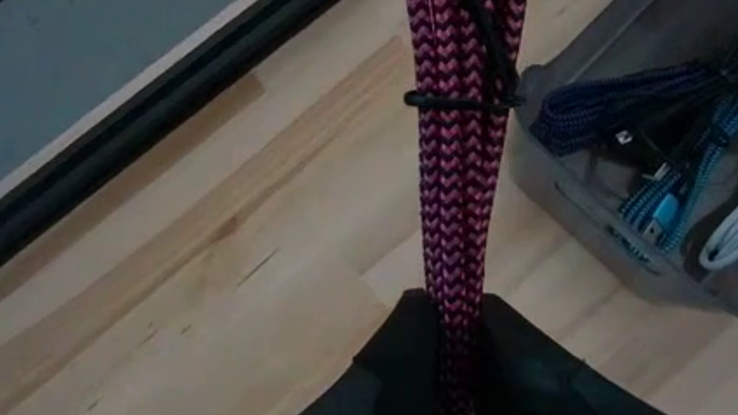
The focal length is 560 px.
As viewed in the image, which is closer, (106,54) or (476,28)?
(476,28)

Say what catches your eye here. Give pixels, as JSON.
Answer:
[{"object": "black tie", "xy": [455, 85]}]

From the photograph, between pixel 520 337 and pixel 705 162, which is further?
pixel 705 162

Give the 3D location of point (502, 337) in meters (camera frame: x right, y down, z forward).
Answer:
(0.020, 0.020, 0.082)

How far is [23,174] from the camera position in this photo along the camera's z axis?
0.322 m

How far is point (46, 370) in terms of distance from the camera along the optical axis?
306 millimetres

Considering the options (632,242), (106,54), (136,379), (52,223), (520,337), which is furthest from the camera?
(106,54)

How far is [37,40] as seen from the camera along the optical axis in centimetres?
136.2

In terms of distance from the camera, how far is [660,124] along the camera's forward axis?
0.933 ft

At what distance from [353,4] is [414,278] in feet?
0.539

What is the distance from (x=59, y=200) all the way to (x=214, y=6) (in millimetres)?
1131

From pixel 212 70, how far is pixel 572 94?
198mm

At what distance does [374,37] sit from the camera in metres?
0.329

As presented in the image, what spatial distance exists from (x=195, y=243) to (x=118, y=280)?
4.6cm

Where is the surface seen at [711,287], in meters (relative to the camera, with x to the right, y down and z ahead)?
(0.178, 0.041, 0.278)

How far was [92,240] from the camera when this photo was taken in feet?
1.048

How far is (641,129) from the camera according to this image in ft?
0.934

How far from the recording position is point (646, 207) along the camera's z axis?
0.276 metres
